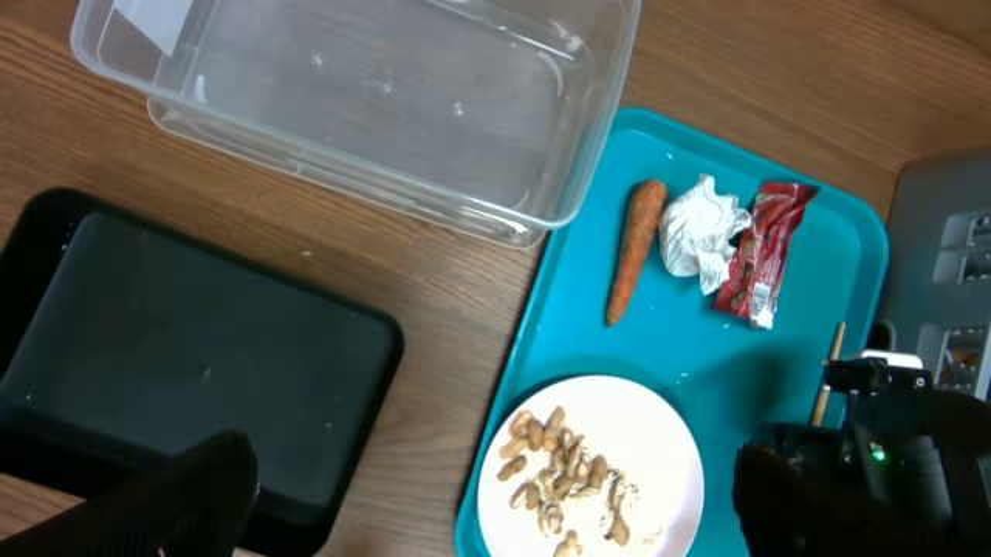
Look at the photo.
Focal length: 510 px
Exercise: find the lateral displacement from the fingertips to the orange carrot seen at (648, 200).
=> 12.3 cm to the right
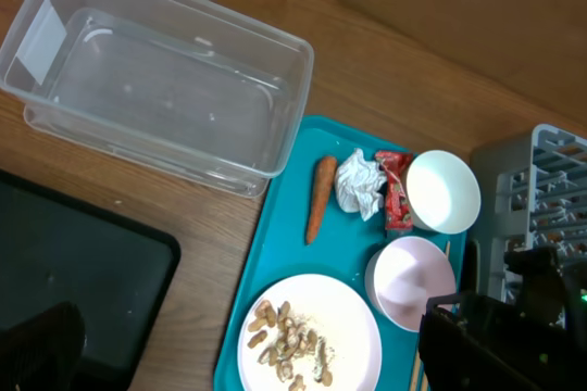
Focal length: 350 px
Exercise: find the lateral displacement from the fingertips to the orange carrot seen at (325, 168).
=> 9.9 cm to the right
